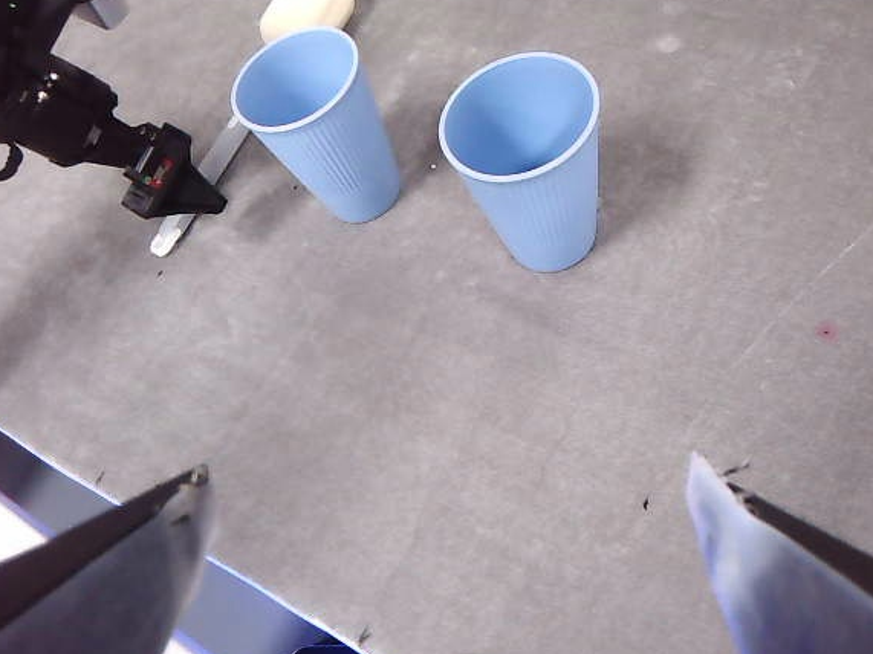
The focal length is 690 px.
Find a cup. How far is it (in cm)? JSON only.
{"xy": [303, 97], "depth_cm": 44.9}
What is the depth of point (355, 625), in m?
0.371
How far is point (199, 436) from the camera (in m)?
0.452
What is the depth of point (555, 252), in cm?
40.5
